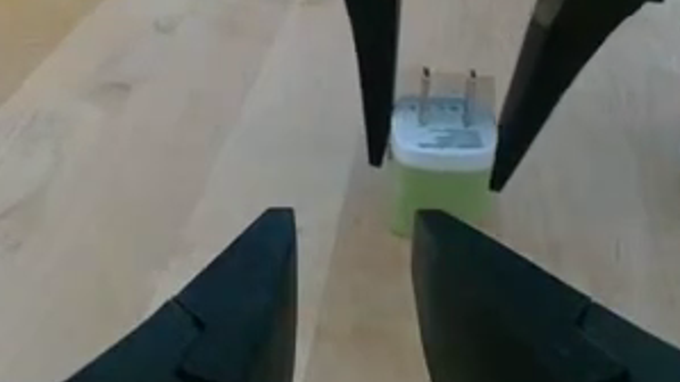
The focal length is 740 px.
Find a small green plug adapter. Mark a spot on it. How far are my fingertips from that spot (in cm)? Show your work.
Where the fingertips would meet: pixel (351, 234), depth ≈ 11.0 cm
Small green plug adapter: pixel (442, 158), depth ≈ 20.4 cm
Forward = object depth − fingertip depth = 20.4 − 11.0 = 9.4 cm
Right of the fingertips ≈ 3.4 cm
Down from the fingertips ≈ -0.5 cm
Distance = √(forward² + right² + down²) = √(9.4² + 3.4² + (-0.5)²) = 10.0 cm
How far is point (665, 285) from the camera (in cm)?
20.4
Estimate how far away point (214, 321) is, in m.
0.070
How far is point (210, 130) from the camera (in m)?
0.271
